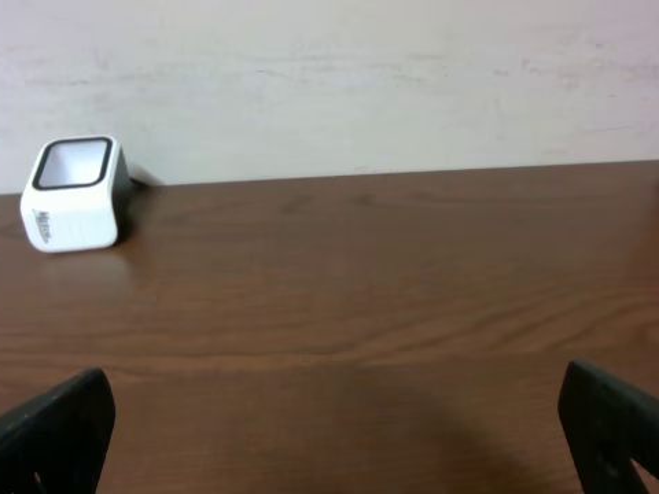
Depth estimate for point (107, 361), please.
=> Roughly 33.1 centimetres
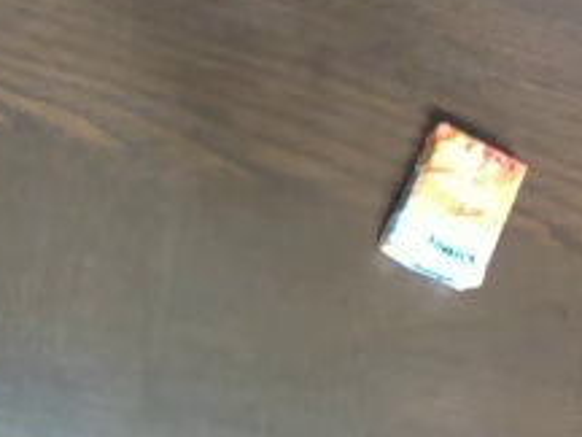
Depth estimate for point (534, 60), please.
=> Roughly 51.7 centimetres
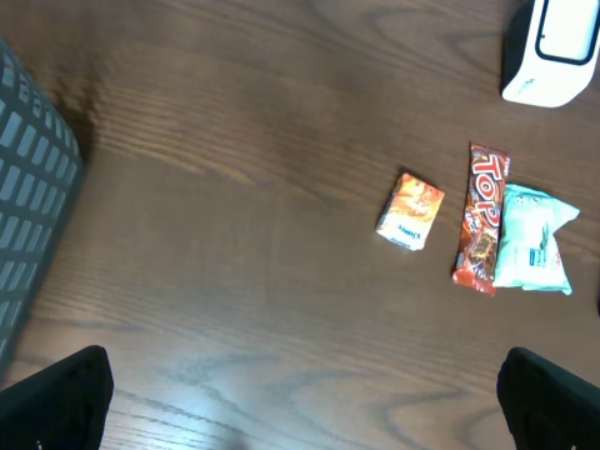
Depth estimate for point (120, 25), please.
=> Roughly 49.2 centimetres
